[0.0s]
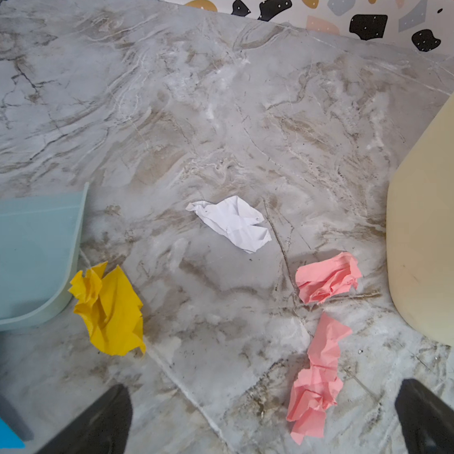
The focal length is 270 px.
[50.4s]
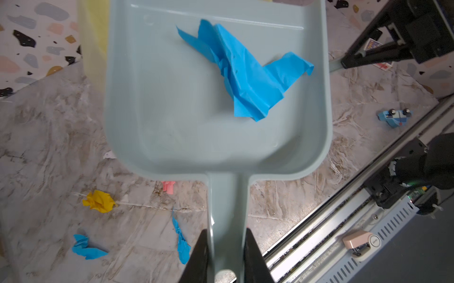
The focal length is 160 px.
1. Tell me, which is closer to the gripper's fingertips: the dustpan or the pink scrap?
dustpan
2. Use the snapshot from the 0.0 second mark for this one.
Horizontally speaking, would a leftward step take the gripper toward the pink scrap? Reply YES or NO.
NO
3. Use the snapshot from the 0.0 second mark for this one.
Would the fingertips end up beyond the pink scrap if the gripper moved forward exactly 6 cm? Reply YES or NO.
NO
